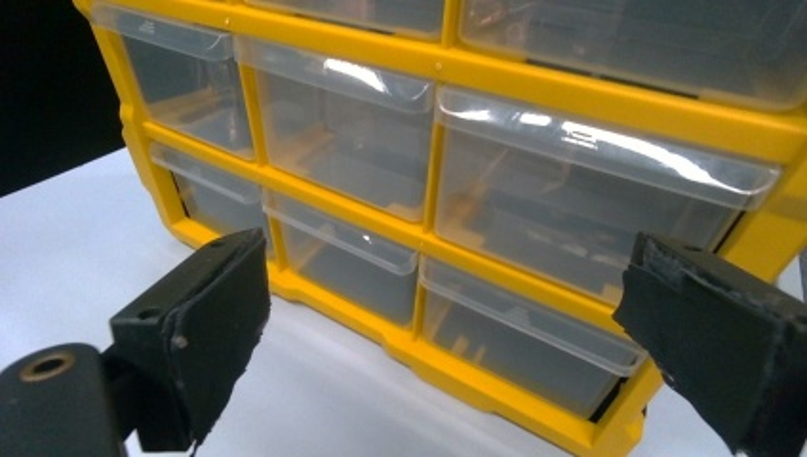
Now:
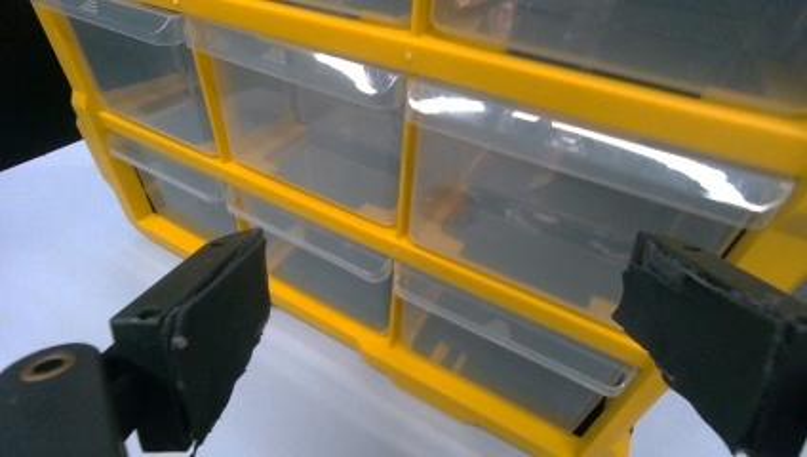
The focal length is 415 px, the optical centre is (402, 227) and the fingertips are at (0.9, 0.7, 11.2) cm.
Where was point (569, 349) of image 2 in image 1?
[584, 333]
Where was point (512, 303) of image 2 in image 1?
[531, 291]
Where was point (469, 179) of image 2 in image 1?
[488, 181]
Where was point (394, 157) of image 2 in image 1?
[421, 157]
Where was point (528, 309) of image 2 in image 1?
[545, 296]
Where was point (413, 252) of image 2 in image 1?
[439, 245]
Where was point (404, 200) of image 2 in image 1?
[430, 198]
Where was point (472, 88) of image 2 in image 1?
[495, 93]
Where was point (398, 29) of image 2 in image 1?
[429, 43]
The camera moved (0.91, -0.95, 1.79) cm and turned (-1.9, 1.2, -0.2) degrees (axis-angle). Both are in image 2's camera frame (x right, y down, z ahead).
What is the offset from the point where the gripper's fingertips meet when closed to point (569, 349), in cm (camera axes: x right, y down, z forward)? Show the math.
Match in image 1: (584, 333)
Lens distortion: small
Corrected for the turn = (584, 333) rotated by (1.9, -1.2, 0.2) degrees = (572, 318)
Parallax in y = 318 − 349 = -31 px
Pixels from centre = 318 − 227 = 91 px
Depth = (focal length × move down − pixels from centre × move ahead) / parallax = (415 × (-0.95) − 91 × 1.79) / (-31) = (-394.25 − 162.89) / (-31) = -557.14 / (-31) = 18.0 cm
Right of the camera = (x − centre x) × depth / focal length = (569 − 402) × 18.0 / 415 = 7.2 cm
Down from the camera = (y − centre y) × depth / focal length = (349 − 227) × 18.0 / 415 = 5.3 cm
Offset = (right, down, depth) − fingertips = (7.2, 5.3, 18.0) − (0.9, 0.7, 11.2) = (6.3, 4.6, 6.8) cm
Would the fingertips close on that exact spot? no
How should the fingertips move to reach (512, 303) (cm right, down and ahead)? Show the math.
Match in image 1: (531, 291)
Lens distortion: small
Corrected for the turn = (531, 291) rotated by (1.9, -1.2, 0.2) degrees = (521, 277)
Parallax in y = 277 − 303 = -26 px
Pixels from centre = 277 − 227 = 50 px
Depth = (focal length × move down − pixels from centre × move ahead) / parallax = (415 × (-0.95) − 50 × 1.79) / (-26) = (-394.25 − 89.5) / (-26) = -483.75 / (-26) = 18.6 cm
Right of the camera = (x − centre x) × depth / focal length = (512 − 402) × 18.6 / 415 = 4.9 cm
Down from the camera = (y − centre y) × depth / focal length = (303 − 227) × 18.6 / 415 = 3.4 cm
Offset = (right, down, depth) − fingertips = (4.9, 3.4, 18.6) − (0.9, 0.7, 11.2) = (4.0, 2.7, 7.4) cm
Would the fingertips close on that exact spot? no
